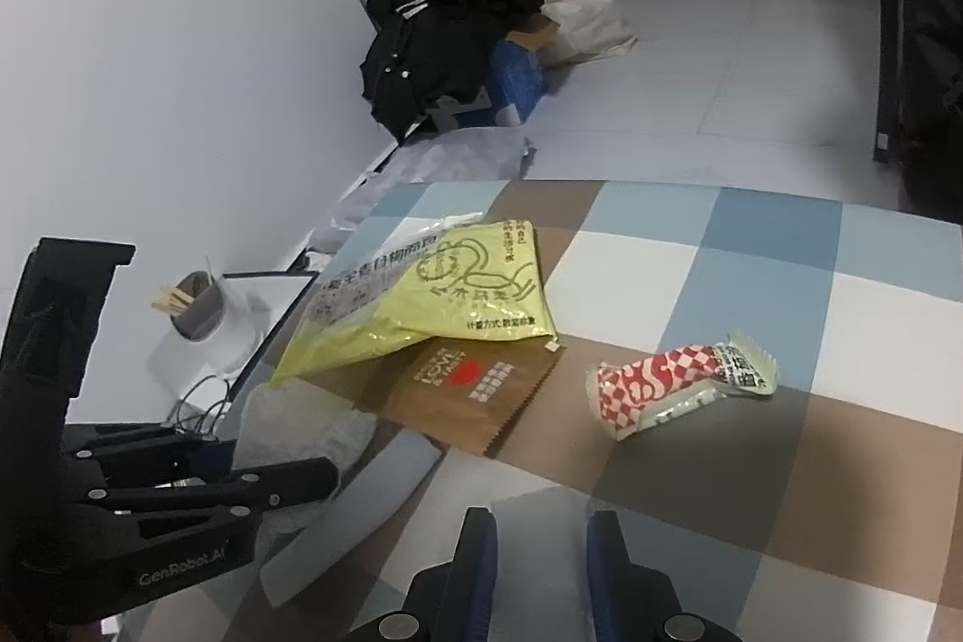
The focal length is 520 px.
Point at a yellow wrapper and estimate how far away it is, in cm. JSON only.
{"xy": [456, 281], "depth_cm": 22.6}
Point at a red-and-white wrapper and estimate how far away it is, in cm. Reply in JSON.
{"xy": [645, 393], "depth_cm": 18.1}
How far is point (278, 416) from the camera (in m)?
0.202
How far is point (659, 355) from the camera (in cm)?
18.1
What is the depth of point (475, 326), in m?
0.218
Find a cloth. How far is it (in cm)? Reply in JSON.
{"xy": [442, 18], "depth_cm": 89.1}
